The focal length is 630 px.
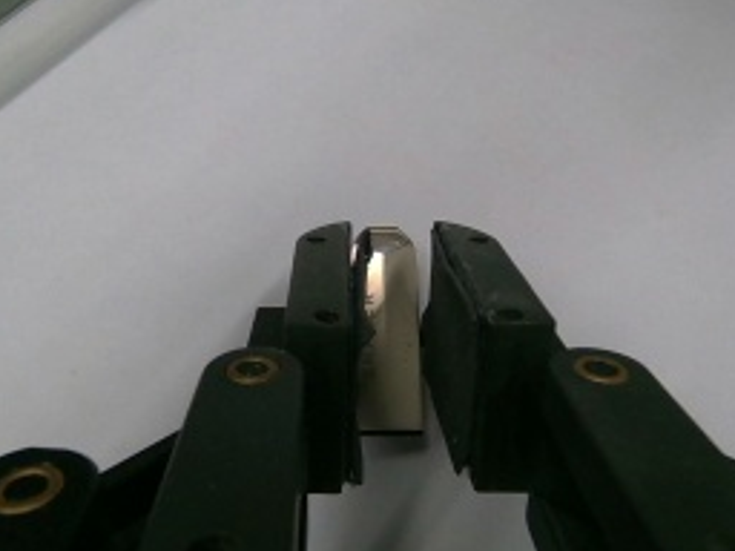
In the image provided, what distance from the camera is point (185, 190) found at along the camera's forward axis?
12.7 cm

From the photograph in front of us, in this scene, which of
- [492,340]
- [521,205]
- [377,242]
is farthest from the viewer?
[521,205]

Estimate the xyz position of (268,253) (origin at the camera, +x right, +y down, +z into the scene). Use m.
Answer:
(-0.019, -0.004, 0.121)

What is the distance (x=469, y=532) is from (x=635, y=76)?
10.8 cm

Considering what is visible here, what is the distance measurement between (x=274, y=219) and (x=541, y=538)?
7.5 centimetres

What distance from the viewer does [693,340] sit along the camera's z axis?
0.377 ft

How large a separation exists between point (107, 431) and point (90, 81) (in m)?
0.081

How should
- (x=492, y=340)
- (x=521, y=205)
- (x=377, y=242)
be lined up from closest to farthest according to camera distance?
(x=492, y=340)
(x=377, y=242)
(x=521, y=205)

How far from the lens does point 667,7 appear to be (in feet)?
0.508

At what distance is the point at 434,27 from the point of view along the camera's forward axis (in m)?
0.150

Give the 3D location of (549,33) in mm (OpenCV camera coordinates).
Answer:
(43, -58, 150)

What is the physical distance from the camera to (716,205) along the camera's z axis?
0.421 feet

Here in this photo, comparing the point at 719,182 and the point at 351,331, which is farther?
the point at 719,182

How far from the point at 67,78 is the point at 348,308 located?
3.97 inches

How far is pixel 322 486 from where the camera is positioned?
79 mm

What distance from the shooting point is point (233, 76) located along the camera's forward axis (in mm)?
141

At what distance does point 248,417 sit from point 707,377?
87 millimetres

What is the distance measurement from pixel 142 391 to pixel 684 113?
12.7 cm

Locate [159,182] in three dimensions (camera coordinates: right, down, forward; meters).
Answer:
(-0.043, -0.019, 0.128)

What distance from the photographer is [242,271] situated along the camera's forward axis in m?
0.119

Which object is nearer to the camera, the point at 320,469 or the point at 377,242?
the point at 320,469

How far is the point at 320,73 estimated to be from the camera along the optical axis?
0.466 ft
